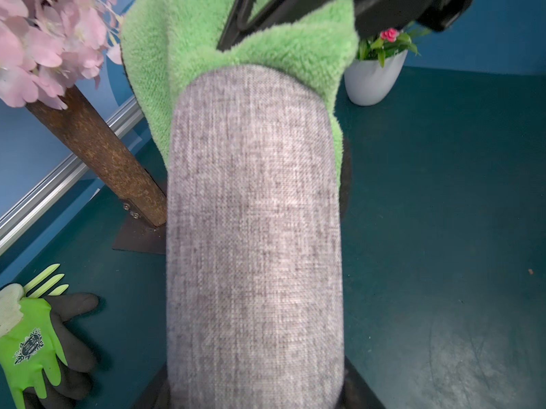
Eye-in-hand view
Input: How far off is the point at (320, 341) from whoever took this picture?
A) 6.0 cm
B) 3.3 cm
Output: A) 6.0 cm
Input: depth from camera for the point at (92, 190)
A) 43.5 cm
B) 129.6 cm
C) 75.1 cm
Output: A) 43.5 cm
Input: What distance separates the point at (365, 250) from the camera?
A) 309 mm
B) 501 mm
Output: A) 309 mm
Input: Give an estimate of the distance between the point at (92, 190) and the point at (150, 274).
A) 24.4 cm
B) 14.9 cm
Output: A) 24.4 cm
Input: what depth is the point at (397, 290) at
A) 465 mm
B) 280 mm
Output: B) 280 mm
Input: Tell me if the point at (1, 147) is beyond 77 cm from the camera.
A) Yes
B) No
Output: B) No
